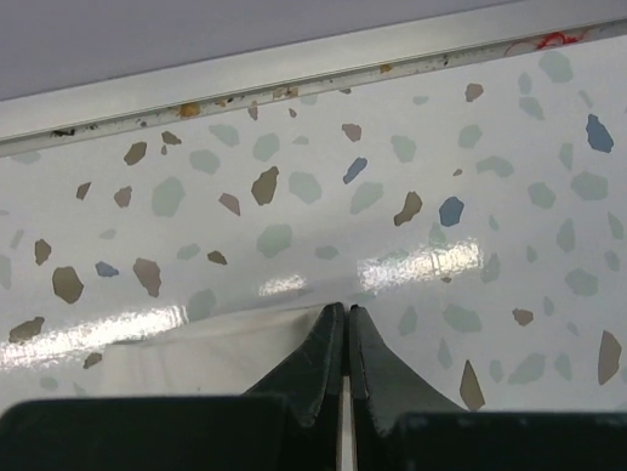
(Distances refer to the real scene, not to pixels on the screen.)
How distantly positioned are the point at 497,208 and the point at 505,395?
0.097 meters

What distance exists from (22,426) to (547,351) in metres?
0.253

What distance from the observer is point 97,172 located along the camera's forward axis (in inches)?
9.89

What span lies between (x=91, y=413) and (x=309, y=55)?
24.2 centimetres

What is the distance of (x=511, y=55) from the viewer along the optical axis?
0.252m

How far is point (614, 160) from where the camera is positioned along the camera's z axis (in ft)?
0.800

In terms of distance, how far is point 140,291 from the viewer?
0.246m

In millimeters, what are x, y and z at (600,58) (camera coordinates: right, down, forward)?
(155, -95, 248)

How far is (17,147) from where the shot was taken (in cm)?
25.6

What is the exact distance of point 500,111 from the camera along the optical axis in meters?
0.247

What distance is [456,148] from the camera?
24.7 centimetres

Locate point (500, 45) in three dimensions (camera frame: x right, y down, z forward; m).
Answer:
(0.100, -0.102, 0.253)

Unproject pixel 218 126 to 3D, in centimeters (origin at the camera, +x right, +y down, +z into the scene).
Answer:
(-4.8, -5.5, 25.1)

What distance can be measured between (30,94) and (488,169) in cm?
23.4

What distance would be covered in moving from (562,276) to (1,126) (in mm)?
298

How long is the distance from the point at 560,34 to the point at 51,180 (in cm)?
27.7

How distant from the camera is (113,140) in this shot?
0.252 m

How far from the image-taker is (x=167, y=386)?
234mm
